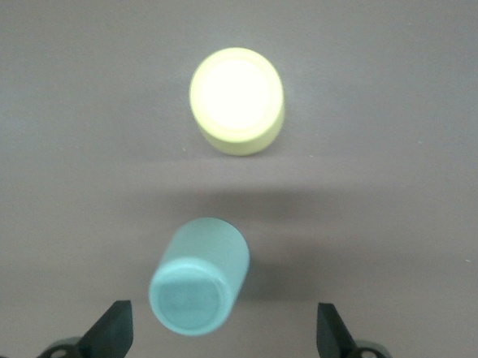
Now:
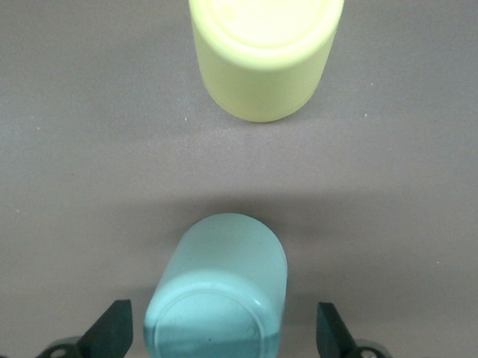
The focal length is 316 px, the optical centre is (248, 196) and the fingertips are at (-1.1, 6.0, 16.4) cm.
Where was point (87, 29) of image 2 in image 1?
[115, 80]
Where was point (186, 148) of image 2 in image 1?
[183, 170]
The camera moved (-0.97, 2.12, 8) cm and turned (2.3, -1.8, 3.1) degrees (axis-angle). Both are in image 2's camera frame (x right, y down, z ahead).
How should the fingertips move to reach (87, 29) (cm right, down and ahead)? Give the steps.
Same point in image 1: (115, 80)
Lens distortion: small
With the camera's turn undone = (115, 80) rotated by (-2.3, 1.8, -3.1) degrees = (123, 102)
Parallax in y = 102 - 29 = 73 px
Pixels from centre = 102 - 196 = -94 px
Depth = (focal length * move down - pixels from centre * move ahead) / parallax = (316 * 2.12 - (-94) * 8) / 73 = (669.92 - (-752)) / 73 = 1421.92 / 73 = 19.5 cm
Right of the camera: about -10.1 cm
Down from the camera: about -10.4 cm
Offset = (right, down, depth) - fingertips = (-10.1, -10.4, 19.5) - (-1.1, 6.0, 16.4) = (-9.0, -16.4, 3.1) cm
Would the fingertips close on that exact spot? no
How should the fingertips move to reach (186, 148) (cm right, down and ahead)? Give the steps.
Same point in image 1: (183, 170)
Lens distortion: small
With the camera's turn undone = (183, 170) rotated by (-2.3, 1.8, -3.1) degrees = (192, 186)
Parallax in y = 186 - 148 = 38 px
Pixels from centre = 186 - 196 = -10 px
Depth = (focal length * move down - pixels from centre * move ahead) / parallax = (316 * 2.12 - (-10) * 8) / 38 = (669.92 - (-80)) / 38 = 749.92 / 38 = 19.7 cm
Right of the camera = (x - centre x) * depth / focal length = (186 - 248) * 19.7 / 316 = -3.9 cm
Down from the camera = (y - centre y) * depth / focal length = (148 - 196) * 19.7 / 316 = -3.0 cm
Offset = (right, down, depth) - fingertips = (-3.9, -3.0, 19.7) - (-1.1, 6.0, 16.4) = (-2.8, -9.0, 3.3) cm
Would the fingertips close on that exact spot? no
